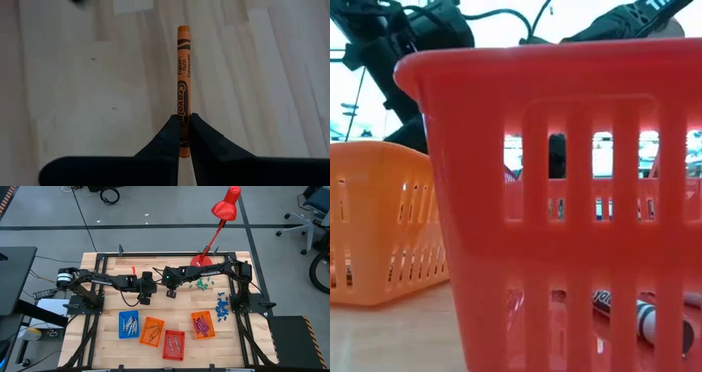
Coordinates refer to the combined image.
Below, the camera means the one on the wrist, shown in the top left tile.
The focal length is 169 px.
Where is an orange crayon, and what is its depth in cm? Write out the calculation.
Position in the image: (183, 72)
Edge pixels: (184, 25), (184, 157)
Span in the image = 157 − 25 = 132 px
Real span ≈ 8.0 cm
Depth = focal length × real span / span in the image = 169 × 8.0 / 132 = 10.2 cm
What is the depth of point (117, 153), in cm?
15.6
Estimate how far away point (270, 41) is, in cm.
17.5
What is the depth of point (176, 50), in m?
0.170
